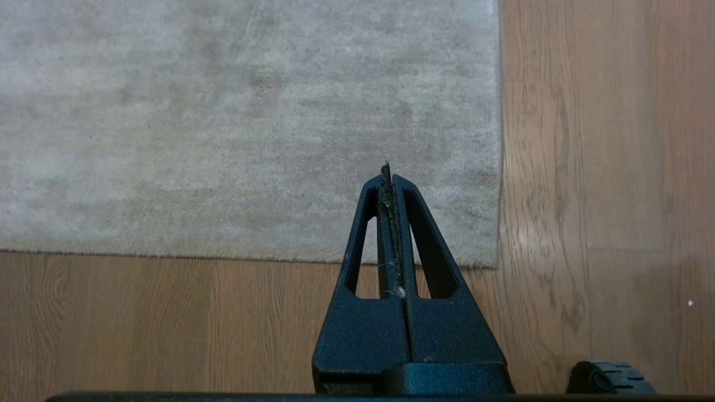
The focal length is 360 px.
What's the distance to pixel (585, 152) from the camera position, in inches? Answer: 24.6
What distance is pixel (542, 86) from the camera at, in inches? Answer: 25.4
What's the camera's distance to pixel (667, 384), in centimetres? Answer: 56.2
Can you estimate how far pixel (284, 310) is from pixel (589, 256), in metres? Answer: 0.522
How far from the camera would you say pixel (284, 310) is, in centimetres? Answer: 61.1
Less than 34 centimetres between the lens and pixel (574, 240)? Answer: no
